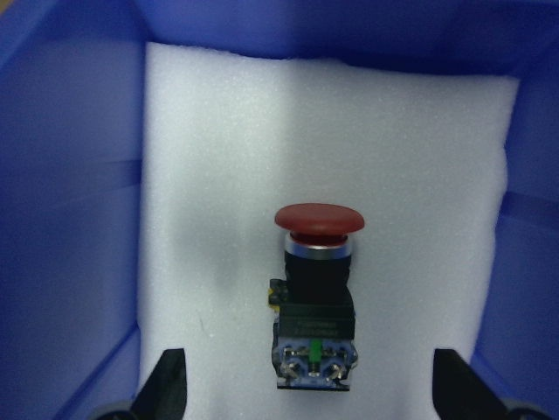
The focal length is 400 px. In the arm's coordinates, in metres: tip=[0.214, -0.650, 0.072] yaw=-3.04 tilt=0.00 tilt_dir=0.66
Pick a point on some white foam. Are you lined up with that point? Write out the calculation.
White foam: at (251, 137)
Where the gripper would land: (311, 342)
Error right in the image ≈ -0.025 m
Error up in the image ≈ 0.089 m
Image right, in the arm's axes = (cos(yaw), sin(yaw)) = (cos(-3.04), sin(-3.04)) = (-0.995, -0.101)
Image up, in the arm's axes = (-sin(yaw), cos(yaw)) = (0.101, -0.995)
Move = error right × image right + error up × image up = -0.025 × (-0.995, -0.101) + 0.089 × (0.101, -0.995) = (0.034, -0.086) m
Target = tip + move = (0.214, -0.650) + (0.034, -0.086) = (0.248, -0.736) m
Distance to move = √(0.034² + (-0.086)²) = 0.092 m
Lined up (within 0.02 m)? 0.092 ≥ 0.02, so no
